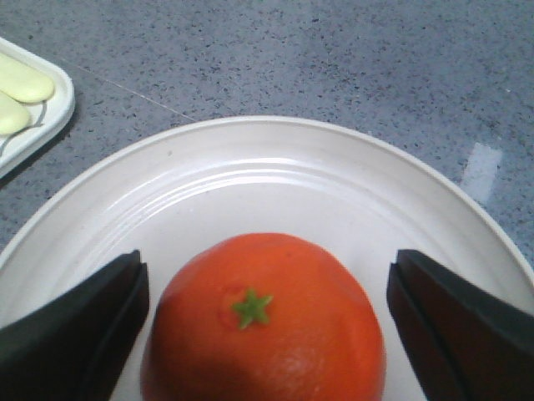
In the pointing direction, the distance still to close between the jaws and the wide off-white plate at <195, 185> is 8 centimetres.
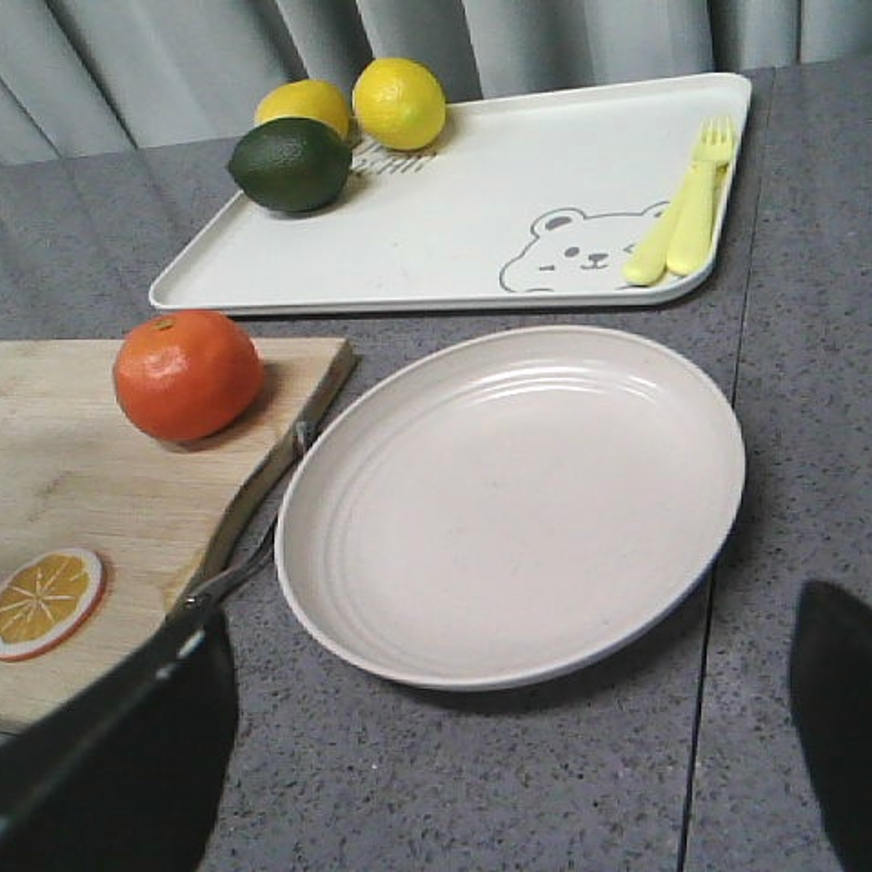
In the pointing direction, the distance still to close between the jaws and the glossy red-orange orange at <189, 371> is 33 centimetres.
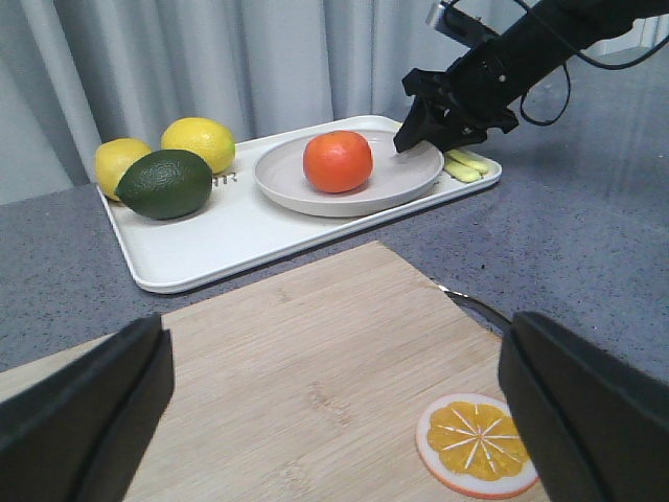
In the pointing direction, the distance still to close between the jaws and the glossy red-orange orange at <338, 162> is 38 centimetres.
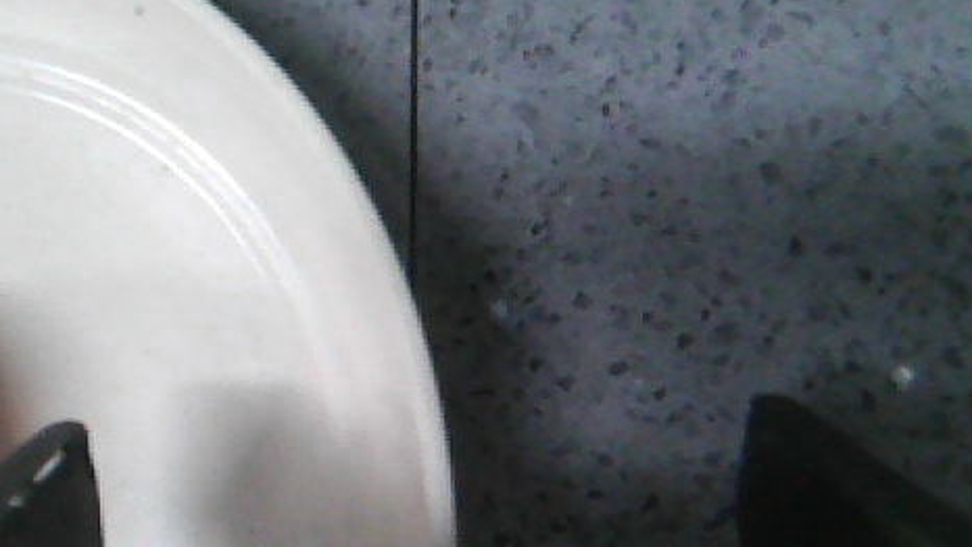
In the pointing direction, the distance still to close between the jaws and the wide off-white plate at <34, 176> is 6 centimetres.
